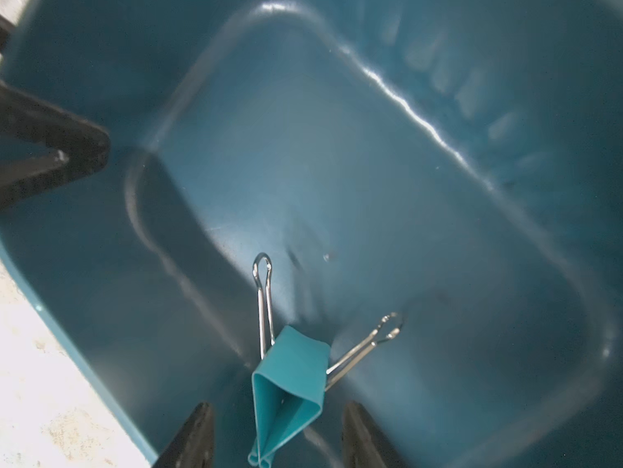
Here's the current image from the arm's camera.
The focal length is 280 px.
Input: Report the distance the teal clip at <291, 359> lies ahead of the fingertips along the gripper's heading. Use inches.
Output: 1.0 in
